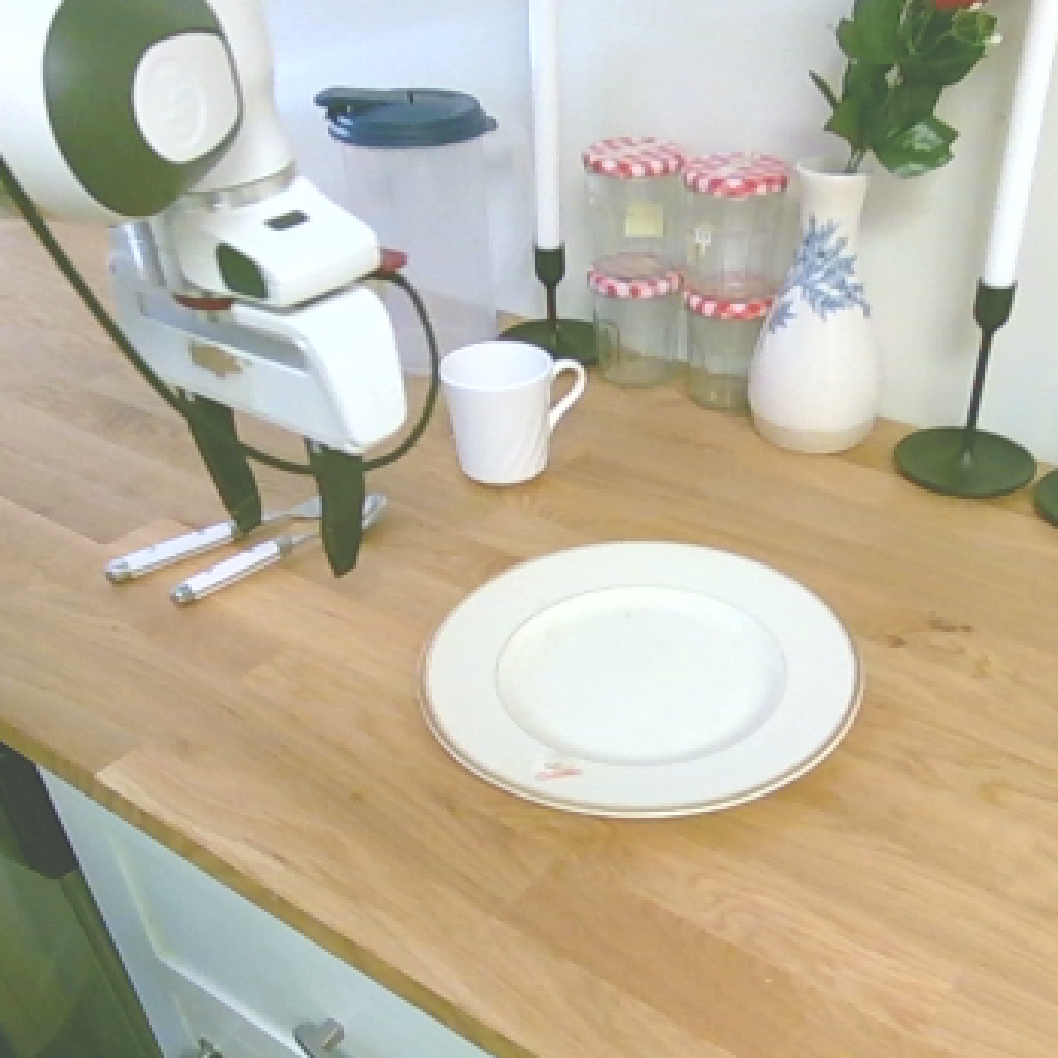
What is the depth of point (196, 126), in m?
0.489
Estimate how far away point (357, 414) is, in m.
0.597
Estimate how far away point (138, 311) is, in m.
0.666
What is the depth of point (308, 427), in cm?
62.1
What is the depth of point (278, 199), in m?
0.582
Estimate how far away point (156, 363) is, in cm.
68.2
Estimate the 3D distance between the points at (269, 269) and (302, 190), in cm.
7.2
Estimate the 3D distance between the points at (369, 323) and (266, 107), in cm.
10.8
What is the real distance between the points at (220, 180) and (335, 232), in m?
0.055
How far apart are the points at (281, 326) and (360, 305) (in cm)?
3.9
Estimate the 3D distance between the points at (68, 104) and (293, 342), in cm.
16.1
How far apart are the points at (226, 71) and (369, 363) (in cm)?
14.0
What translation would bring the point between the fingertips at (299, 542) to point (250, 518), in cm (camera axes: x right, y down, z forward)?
-3.4, -1.7, 1.5
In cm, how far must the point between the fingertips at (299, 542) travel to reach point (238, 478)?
5.3
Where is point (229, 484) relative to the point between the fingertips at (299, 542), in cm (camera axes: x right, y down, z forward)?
-4.0, -3.4, -0.7
